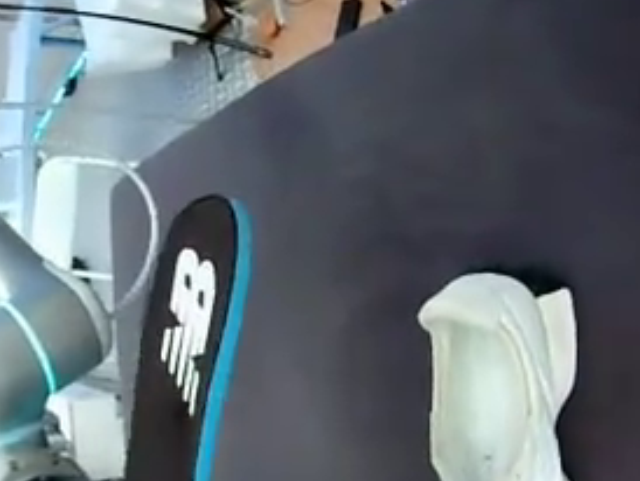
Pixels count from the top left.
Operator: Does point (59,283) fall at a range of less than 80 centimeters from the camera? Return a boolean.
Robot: True
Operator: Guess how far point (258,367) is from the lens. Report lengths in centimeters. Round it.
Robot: Around 61 centimeters.
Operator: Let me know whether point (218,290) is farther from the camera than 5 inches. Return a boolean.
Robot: True
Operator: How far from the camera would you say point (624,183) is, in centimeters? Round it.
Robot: The camera is 31 centimeters from point (624,183).
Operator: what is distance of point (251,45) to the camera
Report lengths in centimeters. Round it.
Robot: The camera is 191 centimeters from point (251,45).
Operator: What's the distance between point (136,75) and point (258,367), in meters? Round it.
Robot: It's about 2.55 meters.
